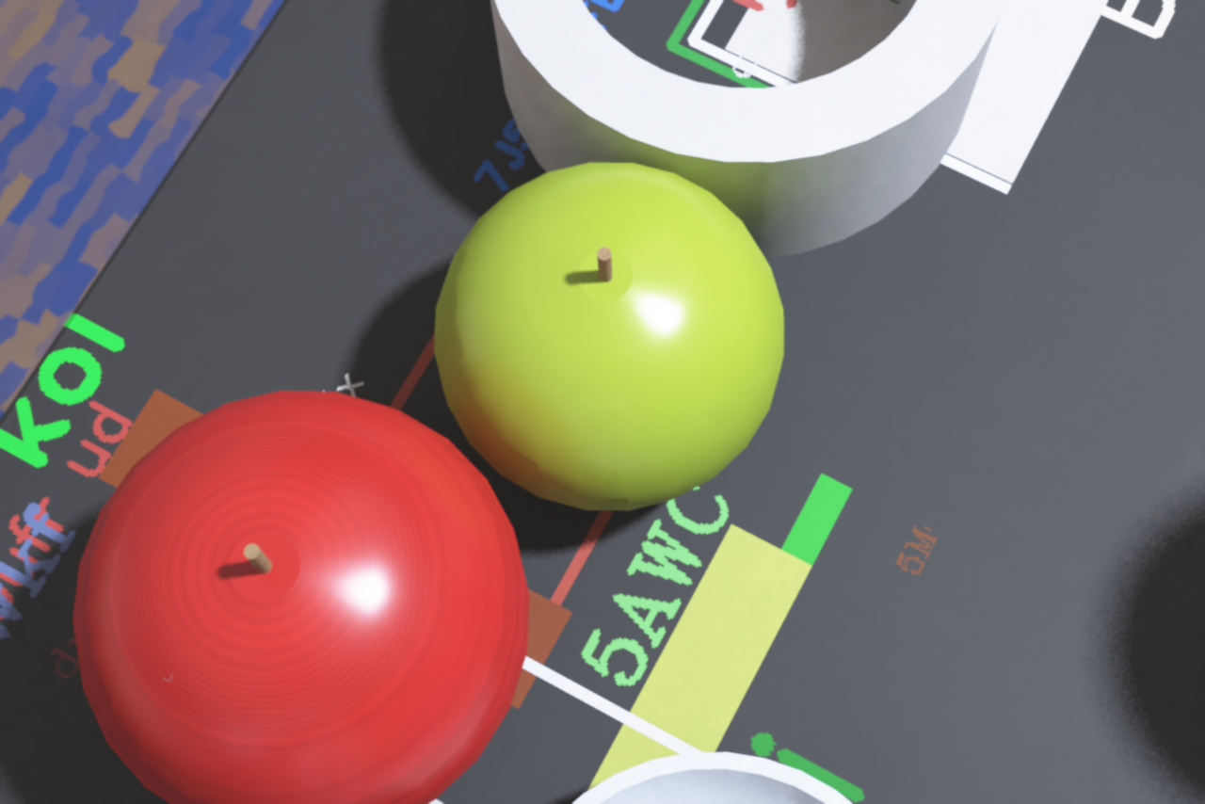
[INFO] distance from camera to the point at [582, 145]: 37 cm
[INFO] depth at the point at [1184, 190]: 40 cm
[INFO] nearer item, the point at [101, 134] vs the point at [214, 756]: The point at [214, 756]
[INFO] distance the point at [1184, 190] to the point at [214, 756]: 24 cm
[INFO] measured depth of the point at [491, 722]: 32 cm
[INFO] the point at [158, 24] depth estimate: 146 cm
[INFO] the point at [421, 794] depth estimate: 32 cm
